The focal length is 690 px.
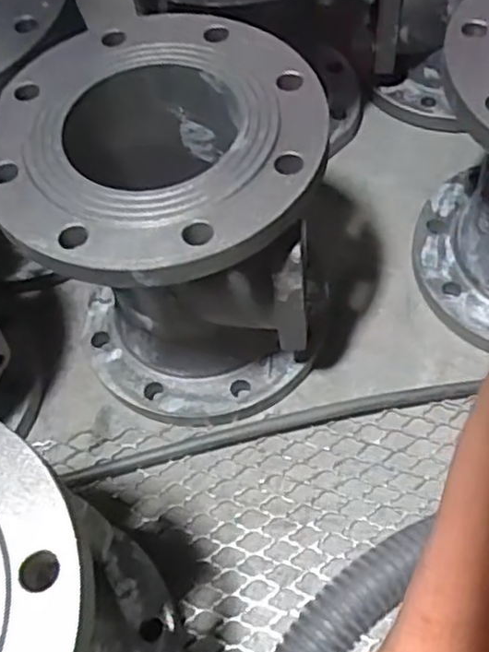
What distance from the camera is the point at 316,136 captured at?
473 mm

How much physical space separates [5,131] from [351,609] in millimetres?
417

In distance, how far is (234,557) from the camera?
570 millimetres

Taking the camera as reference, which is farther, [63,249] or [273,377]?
[273,377]

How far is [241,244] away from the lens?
1.433 ft

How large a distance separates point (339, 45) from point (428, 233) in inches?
13.48

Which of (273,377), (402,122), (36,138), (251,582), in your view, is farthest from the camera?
(402,122)

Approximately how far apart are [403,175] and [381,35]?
15.1cm

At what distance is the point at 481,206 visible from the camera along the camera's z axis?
0.610m

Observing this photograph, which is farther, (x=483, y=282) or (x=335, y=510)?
(x=483, y=282)

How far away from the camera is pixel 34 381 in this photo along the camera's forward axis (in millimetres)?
667

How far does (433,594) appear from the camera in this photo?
6.44 inches

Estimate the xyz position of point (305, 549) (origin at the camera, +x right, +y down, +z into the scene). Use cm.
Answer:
(5.1, 18.7, 56.6)

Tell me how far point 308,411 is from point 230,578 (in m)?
0.162

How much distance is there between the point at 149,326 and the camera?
23.47 inches

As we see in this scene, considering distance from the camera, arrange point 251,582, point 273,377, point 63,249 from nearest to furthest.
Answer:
1. point 63,249
2. point 251,582
3. point 273,377

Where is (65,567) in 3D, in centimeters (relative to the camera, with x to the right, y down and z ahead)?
(-8.7, 11.8, 33.7)

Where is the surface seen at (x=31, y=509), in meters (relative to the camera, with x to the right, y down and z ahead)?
(-0.107, 0.093, 0.350)

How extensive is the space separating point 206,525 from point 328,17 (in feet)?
2.230

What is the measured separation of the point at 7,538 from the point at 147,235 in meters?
0.197

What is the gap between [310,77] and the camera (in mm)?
504

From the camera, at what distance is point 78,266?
0.436m

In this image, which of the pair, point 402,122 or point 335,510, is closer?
point 335,510
